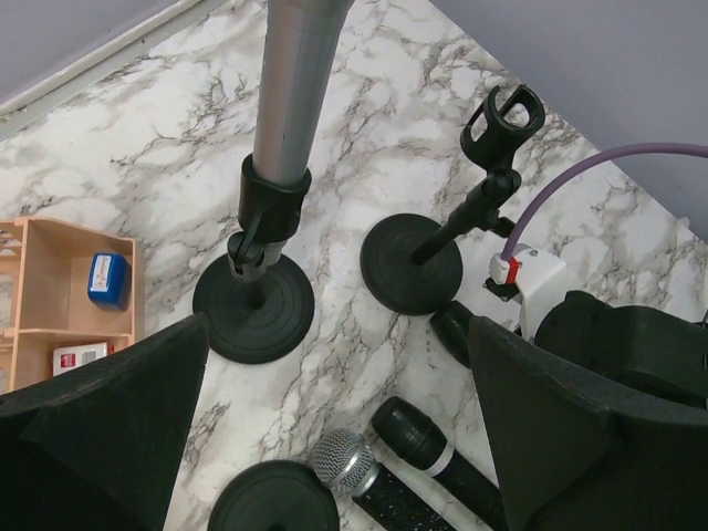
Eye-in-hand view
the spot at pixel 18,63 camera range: 16 in.
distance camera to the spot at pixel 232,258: 10 in.
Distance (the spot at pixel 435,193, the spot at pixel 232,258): 12 in.
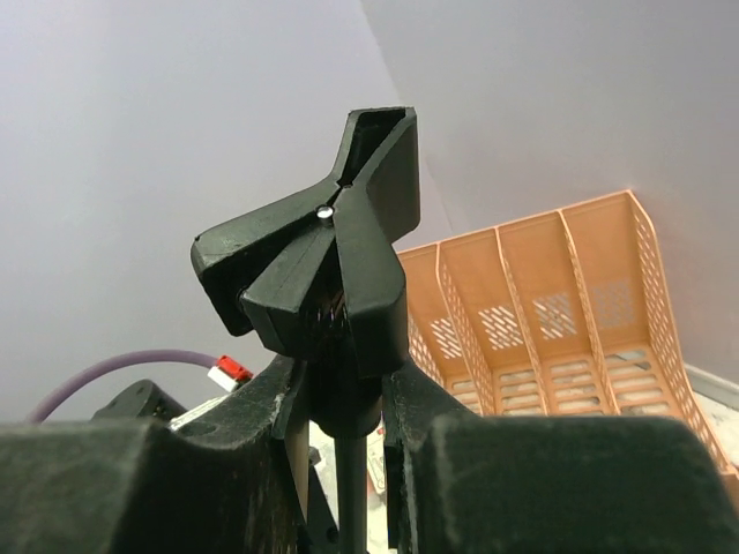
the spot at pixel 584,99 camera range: 21 in.
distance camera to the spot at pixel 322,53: 29 in.
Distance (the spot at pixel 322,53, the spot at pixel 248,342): 20 in.
